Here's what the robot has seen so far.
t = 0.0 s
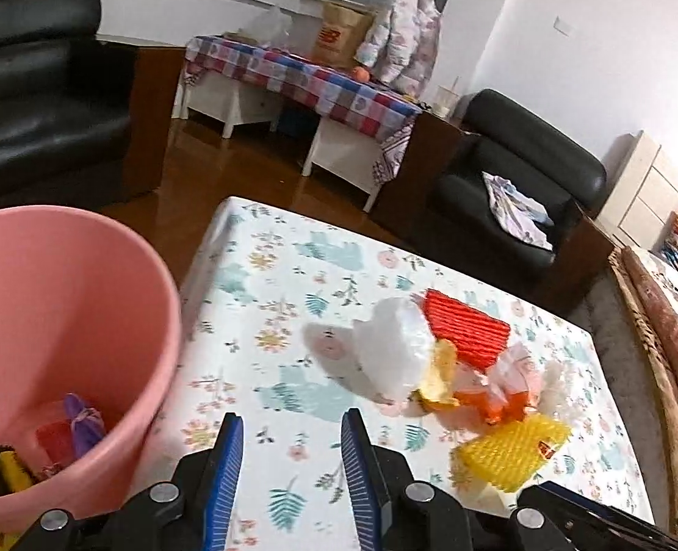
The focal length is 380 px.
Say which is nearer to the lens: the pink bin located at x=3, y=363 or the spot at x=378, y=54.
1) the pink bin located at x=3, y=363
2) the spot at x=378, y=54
1
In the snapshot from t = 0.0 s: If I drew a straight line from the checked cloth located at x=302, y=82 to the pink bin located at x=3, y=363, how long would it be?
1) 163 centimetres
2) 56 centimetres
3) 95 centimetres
1
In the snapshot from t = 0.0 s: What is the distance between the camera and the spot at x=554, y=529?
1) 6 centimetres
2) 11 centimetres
1
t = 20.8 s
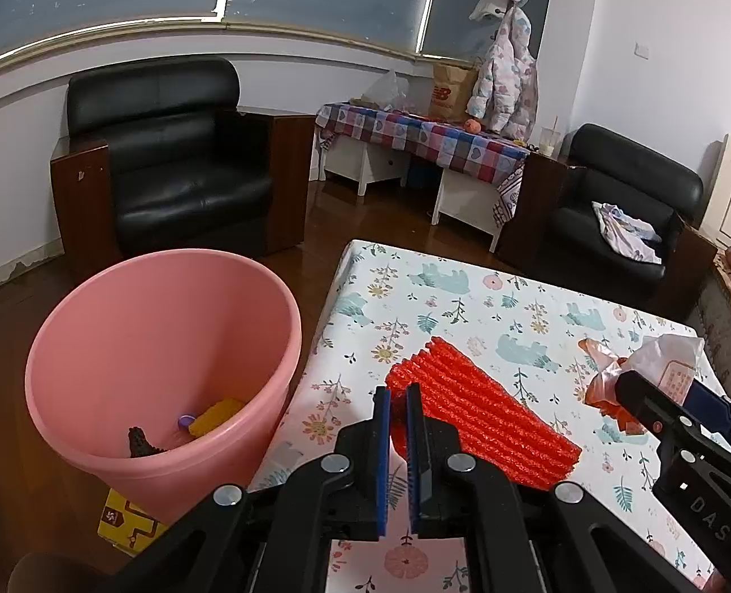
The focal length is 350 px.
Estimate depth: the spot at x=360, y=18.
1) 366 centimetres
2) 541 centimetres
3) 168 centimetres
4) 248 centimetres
3
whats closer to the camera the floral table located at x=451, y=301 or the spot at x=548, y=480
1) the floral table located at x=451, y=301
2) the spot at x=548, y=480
2
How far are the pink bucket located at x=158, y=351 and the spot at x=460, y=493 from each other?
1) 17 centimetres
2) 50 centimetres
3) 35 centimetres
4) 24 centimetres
3
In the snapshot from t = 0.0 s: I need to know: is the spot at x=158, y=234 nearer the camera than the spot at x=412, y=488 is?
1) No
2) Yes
1
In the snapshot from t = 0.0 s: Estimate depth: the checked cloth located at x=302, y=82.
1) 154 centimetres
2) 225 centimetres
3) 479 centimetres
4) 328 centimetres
1
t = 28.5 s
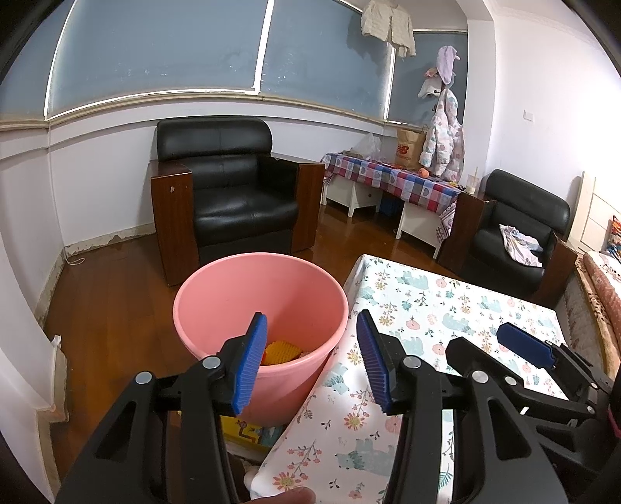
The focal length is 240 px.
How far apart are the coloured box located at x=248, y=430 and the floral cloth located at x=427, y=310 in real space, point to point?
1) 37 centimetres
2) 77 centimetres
1
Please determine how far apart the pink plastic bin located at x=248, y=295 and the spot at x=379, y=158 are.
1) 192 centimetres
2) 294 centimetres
1
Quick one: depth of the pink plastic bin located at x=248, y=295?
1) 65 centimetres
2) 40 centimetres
2
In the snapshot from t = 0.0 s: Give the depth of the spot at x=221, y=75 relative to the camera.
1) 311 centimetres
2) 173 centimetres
2
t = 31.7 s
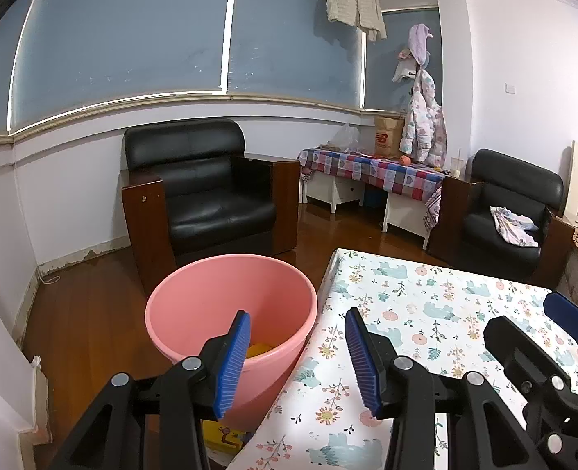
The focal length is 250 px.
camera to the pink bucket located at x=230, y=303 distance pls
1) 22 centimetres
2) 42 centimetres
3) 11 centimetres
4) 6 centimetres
2
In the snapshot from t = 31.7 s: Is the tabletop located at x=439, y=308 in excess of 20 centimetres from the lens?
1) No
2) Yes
2
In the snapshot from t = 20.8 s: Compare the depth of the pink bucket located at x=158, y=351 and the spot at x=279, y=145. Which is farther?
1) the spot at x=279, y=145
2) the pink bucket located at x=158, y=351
1
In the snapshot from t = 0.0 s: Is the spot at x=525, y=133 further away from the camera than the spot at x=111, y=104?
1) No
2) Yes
2
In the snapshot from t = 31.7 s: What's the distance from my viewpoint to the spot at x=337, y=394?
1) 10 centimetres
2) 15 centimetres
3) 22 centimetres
3
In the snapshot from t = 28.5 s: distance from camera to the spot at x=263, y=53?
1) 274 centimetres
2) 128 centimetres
2
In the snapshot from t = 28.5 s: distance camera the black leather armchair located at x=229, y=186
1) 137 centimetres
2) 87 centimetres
1
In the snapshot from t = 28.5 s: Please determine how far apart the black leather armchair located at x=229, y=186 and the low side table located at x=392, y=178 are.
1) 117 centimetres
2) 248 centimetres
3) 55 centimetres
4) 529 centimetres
1
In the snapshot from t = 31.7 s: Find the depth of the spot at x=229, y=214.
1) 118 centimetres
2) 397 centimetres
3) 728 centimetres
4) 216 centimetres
1
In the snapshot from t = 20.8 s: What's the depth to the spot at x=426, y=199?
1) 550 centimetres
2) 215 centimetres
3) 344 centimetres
2
